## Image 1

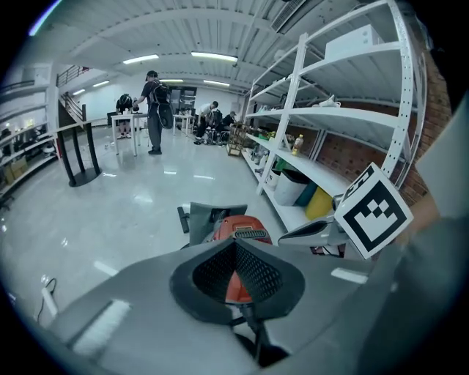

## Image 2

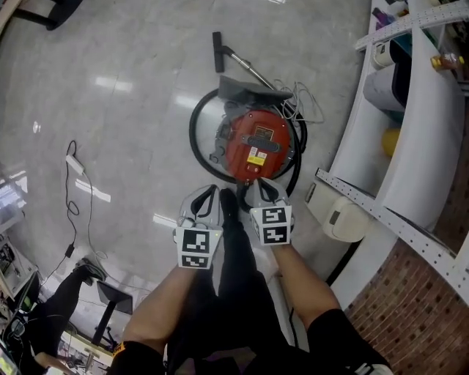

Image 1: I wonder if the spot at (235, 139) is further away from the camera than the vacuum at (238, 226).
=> yes
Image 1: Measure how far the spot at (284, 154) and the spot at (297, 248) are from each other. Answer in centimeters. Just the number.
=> 96.8
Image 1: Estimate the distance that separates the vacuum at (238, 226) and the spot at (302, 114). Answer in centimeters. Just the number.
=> 98.2
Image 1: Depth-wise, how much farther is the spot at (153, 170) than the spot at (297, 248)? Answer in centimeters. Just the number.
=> 121.5
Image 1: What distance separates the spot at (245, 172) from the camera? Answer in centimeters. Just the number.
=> 191.5
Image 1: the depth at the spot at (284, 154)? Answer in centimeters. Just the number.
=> 95.2
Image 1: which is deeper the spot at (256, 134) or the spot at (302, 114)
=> spot at (256, 134)
